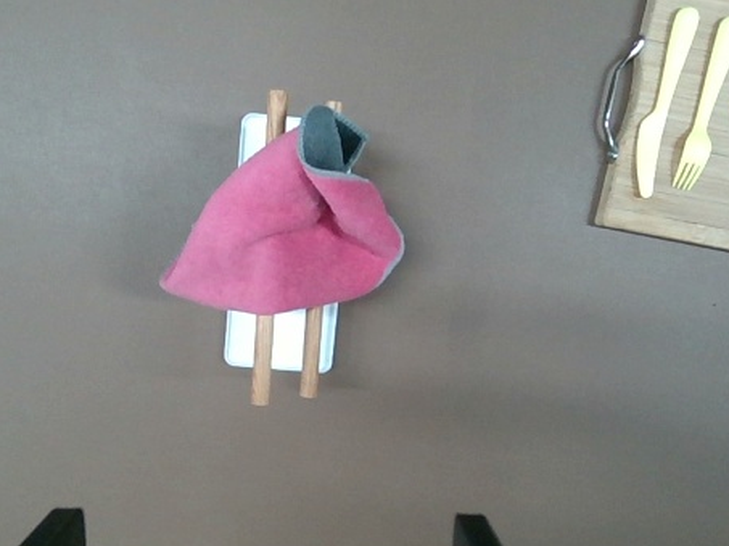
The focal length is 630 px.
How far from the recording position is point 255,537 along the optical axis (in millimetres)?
627

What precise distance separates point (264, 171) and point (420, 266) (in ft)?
0.724

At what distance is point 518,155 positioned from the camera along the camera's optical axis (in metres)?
0.630

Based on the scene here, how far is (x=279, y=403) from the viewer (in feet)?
2.031

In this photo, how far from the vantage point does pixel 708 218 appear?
64.5 centimetres

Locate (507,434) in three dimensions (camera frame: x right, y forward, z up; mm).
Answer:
(147, 652, -168)

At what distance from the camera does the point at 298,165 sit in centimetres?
45.5

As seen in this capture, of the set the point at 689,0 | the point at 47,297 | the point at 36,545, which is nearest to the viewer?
the point at 36,545

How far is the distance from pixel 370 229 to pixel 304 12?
0.240 meters

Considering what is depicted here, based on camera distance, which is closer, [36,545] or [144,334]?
[36,545]

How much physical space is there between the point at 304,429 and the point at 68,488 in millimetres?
250

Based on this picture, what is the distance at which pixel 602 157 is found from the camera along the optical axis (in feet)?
2.101

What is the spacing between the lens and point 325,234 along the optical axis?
0.500m

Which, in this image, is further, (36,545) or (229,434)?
(229,434)

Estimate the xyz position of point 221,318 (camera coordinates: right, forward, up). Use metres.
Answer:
(-0.142, 0.605, -0.045)

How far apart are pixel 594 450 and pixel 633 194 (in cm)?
26.5

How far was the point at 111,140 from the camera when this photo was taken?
57.9cm

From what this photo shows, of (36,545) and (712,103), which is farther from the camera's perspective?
(712,103)

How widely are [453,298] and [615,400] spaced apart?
0.673ft

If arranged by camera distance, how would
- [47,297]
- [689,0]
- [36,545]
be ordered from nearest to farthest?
[36,545], [47,297], [689,0]

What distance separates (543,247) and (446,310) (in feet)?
0.375

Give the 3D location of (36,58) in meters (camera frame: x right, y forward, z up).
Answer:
(-0.305, 0.564, 0.199)

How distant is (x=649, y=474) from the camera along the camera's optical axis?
2.214 feet
